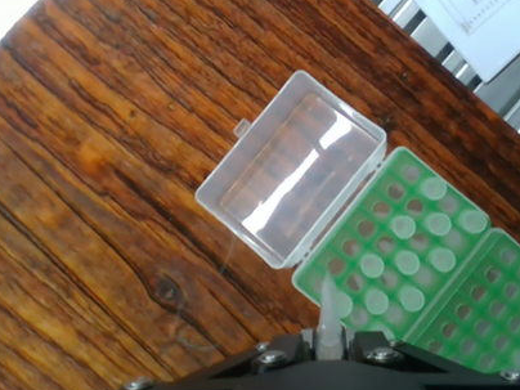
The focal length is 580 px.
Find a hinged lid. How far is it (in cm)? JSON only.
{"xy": [297, 165], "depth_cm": 49.5}
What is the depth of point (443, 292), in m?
0.40
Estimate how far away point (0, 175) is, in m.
0.50
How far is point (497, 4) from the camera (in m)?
0.54
